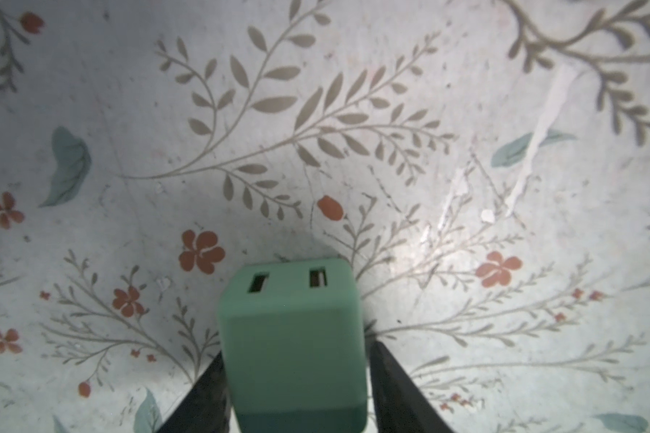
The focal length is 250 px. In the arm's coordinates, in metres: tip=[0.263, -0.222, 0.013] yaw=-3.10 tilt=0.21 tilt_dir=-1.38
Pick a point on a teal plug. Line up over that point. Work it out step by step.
Teal plug: at (290, 309)
Spot straight below the gripper: (300, 359)
Offset right in the picture ≈ -0.002 m
Offset up in the picture ≈ 0.034 m
Picture right, in the arm's axes = (cos(yaw), sin(yaw)) = (cos(-3.10), sin(-3.10)) = (-0.999, -0.042)
Picture up, in the arm's axes = (-sin(yaw), cos(yaw)) = (0.042, -0.999)
Move = offset right × picture right + offset up × picture up = -0.002 × (-0.999, -0.042) + 0.034 × (0.042, -0.999) = (0.003, -0.034) m
New position = tip + move = (0.263, -0.222) + (0.003, -0.034) = (0.266, -0.256) m
Length of the move = √(0.003² + (-0.034)²) = 0.034 m
Lined up before moving (within 0.02 m)? 0.034 ≥ 0.02, so no
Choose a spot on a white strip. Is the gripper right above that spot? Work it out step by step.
White strip: at (566, 74)
Spot straight below the gripper: (300, 359)
Offset right in the picture ≈ 0.076 m
Offset up in the picture ≈ 0.092 m
Picture right, in the arm's axes = (cos(yaw), sin(yaw)) = (cos(-3.10), sin(-3.10)) = (-0.999, -0.042)
Picture up, in the arm's axes = (-sin(yaw), cos(yaw)) = (0.042, -0.999)
Move = offset right × picture right + offset up × picture up = 0.076 × (-0.999, -0.042) + 0.092 × (0.042, -0.999) = (-0.072, -0.095) m
New position = tip + move = (0.263, -0.222) + (-0.072, -0.095) = (0.191, -0.317) m
Length of the move = √((-0.072)² + (-0.095)²) = 0.119 m
Lined up (within 0.02 m)? 0.119 ≥ 0.02, so no
